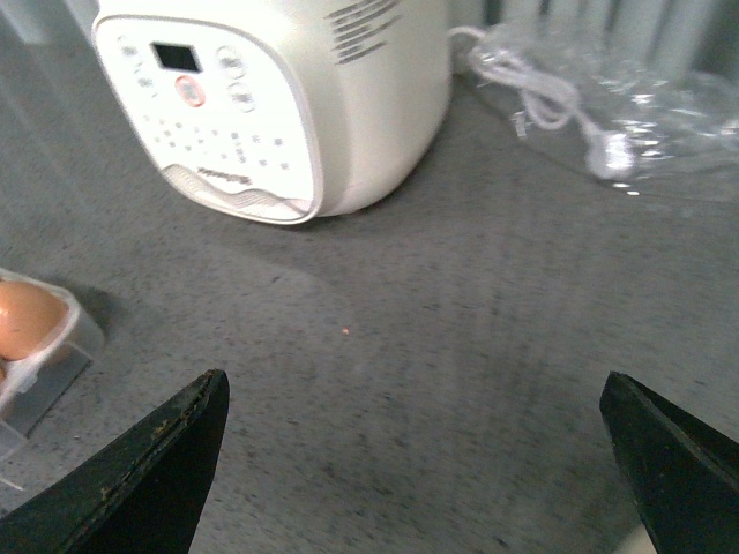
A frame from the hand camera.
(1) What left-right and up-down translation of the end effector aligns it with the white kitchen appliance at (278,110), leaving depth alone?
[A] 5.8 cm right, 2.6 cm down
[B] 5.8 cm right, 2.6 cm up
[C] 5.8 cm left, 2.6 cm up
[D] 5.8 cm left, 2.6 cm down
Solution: [C] 5.8 cm left, 2.6 cm up
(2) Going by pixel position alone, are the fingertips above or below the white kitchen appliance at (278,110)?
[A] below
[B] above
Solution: [A] below
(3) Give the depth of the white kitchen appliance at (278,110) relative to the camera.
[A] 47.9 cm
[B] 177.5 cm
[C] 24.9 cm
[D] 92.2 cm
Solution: [C] 24.9 cm
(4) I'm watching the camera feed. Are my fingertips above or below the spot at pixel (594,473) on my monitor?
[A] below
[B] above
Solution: [B] above
